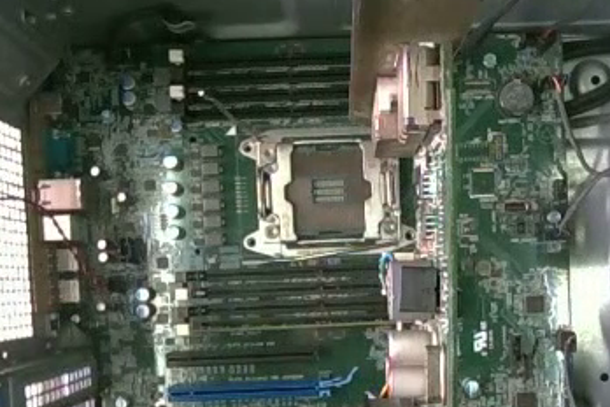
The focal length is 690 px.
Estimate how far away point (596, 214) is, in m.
0.426
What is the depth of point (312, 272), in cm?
41.1
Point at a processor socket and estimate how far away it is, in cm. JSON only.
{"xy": [326, 195], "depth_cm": 40.9}
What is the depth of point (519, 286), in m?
0.416
